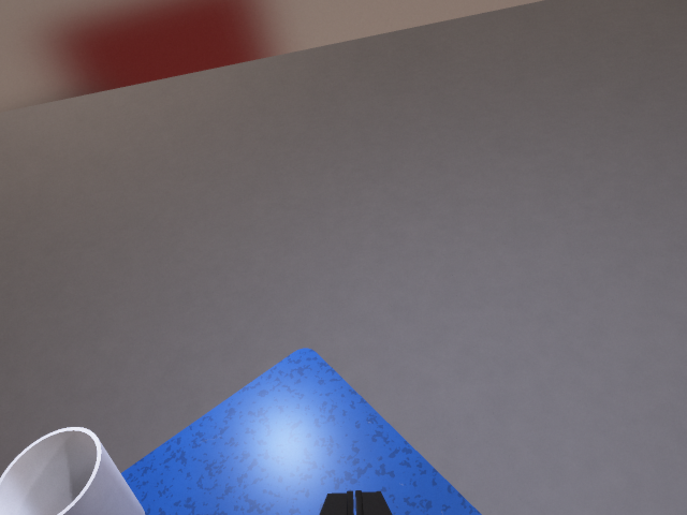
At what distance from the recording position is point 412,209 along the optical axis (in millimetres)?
2169

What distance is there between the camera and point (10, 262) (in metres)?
2.46

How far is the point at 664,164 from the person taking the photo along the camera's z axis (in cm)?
208.2

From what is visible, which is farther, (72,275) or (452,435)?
(72,275)

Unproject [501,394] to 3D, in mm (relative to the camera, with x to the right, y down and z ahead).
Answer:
(453, 391, 1399)

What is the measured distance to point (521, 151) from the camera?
2.37 m

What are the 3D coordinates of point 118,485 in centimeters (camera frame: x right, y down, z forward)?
(-17.1, 17.4, 37.3)

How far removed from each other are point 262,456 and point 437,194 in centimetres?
191.0

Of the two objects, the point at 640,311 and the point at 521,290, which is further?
the point at 521,290

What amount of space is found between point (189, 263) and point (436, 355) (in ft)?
3.92

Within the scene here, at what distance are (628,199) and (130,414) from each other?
2.01 meters

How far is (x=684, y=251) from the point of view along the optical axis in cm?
168.6

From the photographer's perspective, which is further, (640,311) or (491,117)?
(491,117)

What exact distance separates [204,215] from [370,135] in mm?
1039

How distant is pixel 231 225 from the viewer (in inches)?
92.21

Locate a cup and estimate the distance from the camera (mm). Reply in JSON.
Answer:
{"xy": [64, 477], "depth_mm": 394}

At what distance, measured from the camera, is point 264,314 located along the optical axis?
6.002 feet

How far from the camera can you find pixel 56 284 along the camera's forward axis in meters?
2.23
